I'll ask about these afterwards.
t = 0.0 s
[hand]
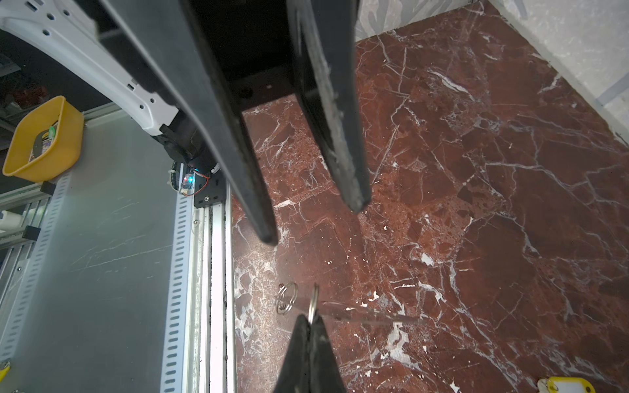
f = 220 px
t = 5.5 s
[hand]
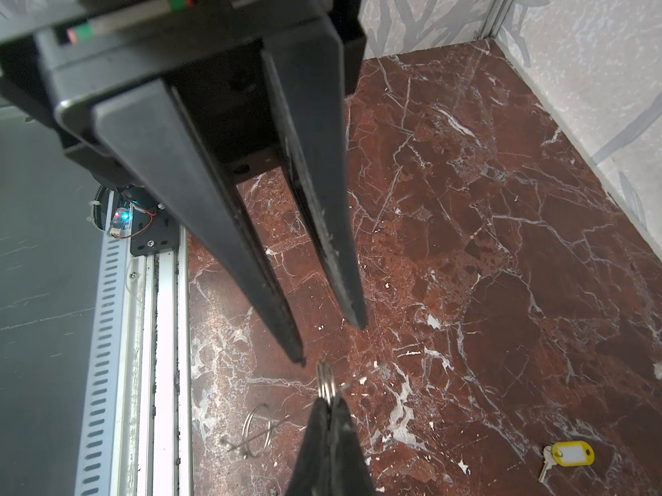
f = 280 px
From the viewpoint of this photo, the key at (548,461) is 13 inches away.
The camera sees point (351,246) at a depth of 3 inches.
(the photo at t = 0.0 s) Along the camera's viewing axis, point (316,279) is 15 inches out.
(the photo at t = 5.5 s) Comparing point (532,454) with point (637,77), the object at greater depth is point (637,77).
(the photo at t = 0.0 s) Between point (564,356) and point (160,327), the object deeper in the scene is point (160,327).
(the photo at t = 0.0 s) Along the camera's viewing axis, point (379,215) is 16 inches out.
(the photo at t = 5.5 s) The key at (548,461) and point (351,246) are 17 inches apart.
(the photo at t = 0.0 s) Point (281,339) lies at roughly 14 inches from the camera.
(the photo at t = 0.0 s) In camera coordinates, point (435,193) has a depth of 16 inches.
